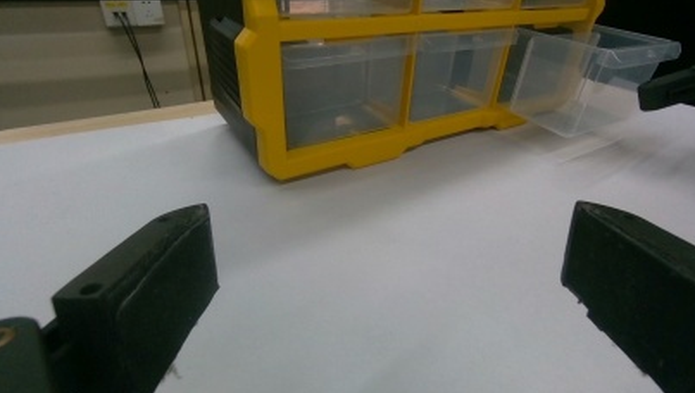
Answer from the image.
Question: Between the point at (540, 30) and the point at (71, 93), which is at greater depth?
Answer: The point at (71, 93)

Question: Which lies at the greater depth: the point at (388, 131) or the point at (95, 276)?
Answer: The point at (388, 131)

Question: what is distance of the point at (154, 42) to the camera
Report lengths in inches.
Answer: Roughly 53.6 in

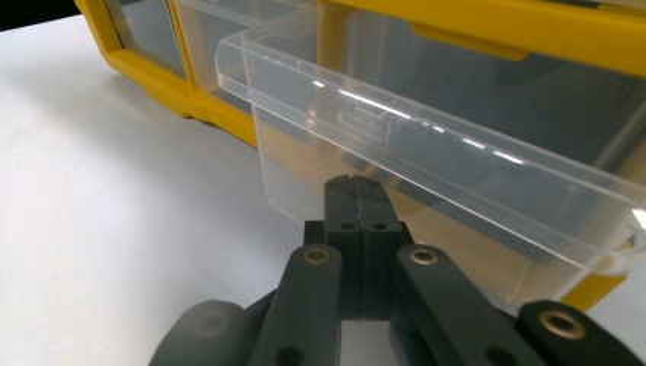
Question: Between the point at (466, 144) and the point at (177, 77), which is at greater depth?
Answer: The point at (177, 77)

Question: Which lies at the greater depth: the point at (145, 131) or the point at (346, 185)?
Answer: The point at (145, 131)

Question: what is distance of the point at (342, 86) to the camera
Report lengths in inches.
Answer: Roughly 3.0 in

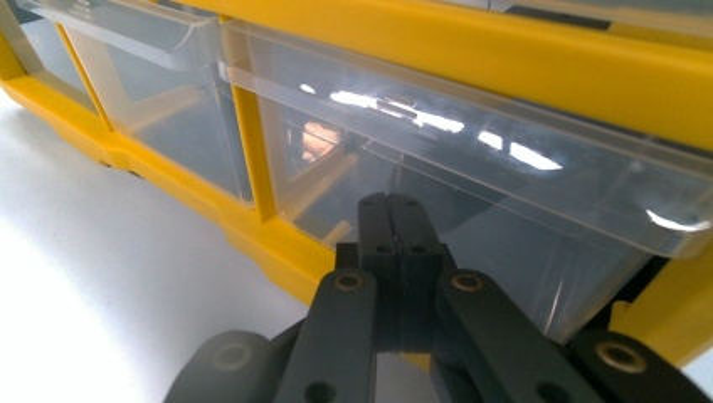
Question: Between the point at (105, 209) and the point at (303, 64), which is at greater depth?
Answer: The point at (105, 209)

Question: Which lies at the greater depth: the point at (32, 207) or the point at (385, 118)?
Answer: The point at (32, 207)

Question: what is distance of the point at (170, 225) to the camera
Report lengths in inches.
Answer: Roughly 7.3 in

